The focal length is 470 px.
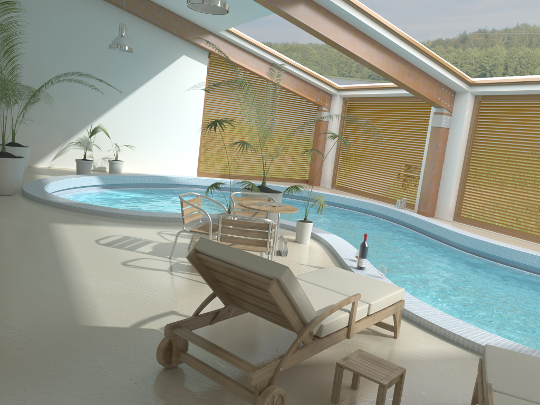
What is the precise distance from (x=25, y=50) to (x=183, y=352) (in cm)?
1102

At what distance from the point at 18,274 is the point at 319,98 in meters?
12.3

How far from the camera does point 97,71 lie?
12.2 meters

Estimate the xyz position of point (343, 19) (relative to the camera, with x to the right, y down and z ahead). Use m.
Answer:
(1.46, -3.63, 9.28)

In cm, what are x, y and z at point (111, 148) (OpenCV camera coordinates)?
(-432, -147, 1271)

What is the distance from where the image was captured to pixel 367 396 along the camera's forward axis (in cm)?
292

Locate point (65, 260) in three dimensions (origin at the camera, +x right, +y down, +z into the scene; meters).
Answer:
(-2.12, 0.60, 4.84)

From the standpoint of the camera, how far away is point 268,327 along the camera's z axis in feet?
12.5

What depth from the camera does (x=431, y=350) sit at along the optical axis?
3.72m

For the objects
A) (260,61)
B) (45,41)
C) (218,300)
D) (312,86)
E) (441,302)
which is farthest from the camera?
(312,86)

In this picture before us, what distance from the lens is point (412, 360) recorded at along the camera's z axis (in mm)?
3509

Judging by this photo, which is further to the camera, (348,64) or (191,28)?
(348,64)

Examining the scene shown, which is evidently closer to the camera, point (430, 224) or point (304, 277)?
point (304, 277)

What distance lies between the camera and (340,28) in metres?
9.29

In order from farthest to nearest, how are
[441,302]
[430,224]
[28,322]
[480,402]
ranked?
[430,224], [441,302], [28,322], [480,402]

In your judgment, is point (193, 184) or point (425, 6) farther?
point (425, 6)

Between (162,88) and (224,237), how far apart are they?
946 cm

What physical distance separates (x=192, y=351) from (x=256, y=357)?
44 centimetres

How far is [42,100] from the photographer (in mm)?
11714

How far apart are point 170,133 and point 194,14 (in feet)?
10.8

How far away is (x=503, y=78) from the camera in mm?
10086

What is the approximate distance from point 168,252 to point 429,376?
3360 mm

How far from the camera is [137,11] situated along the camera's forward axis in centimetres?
1209
